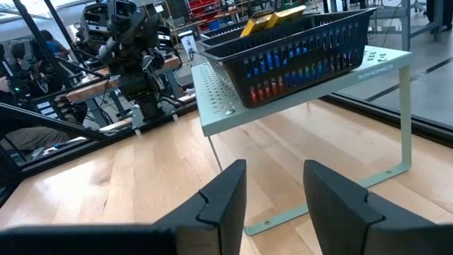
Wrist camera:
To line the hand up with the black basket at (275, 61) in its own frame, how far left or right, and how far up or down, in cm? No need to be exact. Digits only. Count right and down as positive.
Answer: (1, -3)
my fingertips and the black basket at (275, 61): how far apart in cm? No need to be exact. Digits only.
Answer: 14
